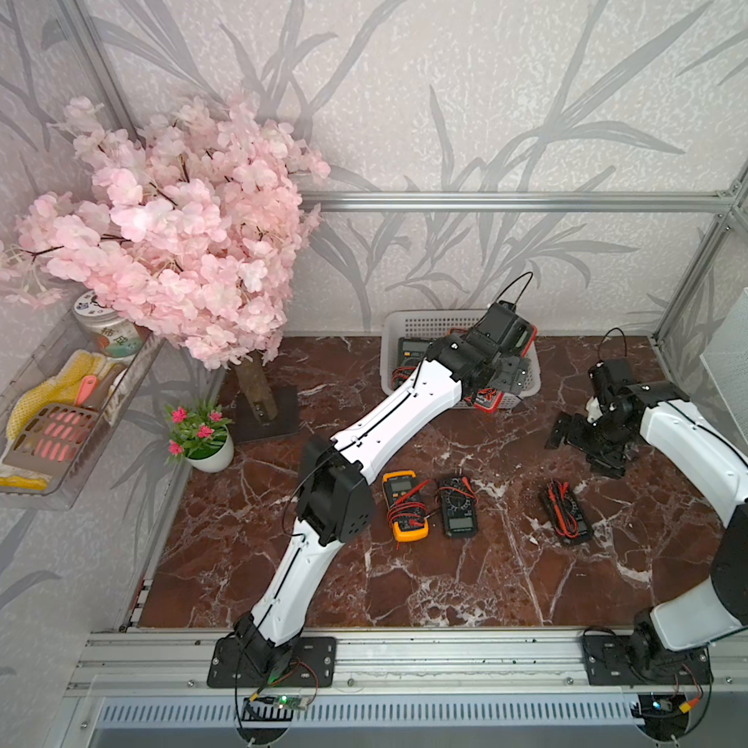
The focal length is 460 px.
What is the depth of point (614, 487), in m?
0.958
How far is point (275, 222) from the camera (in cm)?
72.4
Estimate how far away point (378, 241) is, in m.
1.063
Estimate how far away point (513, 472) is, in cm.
98.1
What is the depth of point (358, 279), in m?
1.141
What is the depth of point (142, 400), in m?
0.937
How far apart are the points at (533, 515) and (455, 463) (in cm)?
19.2
